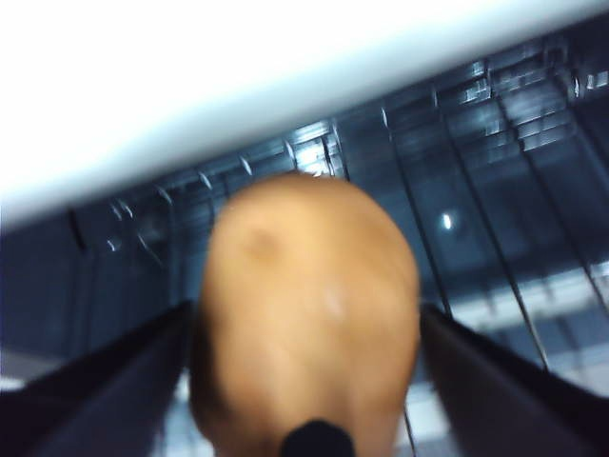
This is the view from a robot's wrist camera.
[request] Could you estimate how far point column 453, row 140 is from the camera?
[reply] Point column 453, row 140 sits about 24.0 cm away.
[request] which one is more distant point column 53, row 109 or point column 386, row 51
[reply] I'd go with point column 386, row 51.
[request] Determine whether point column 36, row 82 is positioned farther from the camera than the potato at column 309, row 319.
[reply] Yep
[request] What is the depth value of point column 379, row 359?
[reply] Around 9.6 cm.
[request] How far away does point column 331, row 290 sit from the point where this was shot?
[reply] Roughly 9.4 cm from the viewpoint.
